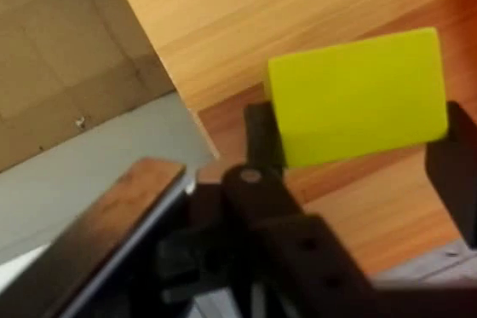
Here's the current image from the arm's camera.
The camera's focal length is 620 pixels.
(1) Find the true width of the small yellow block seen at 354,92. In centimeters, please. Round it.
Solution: 3 cm
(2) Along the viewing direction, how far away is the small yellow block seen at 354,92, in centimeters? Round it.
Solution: 15 cm
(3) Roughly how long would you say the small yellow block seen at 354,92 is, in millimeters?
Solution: 43 mm
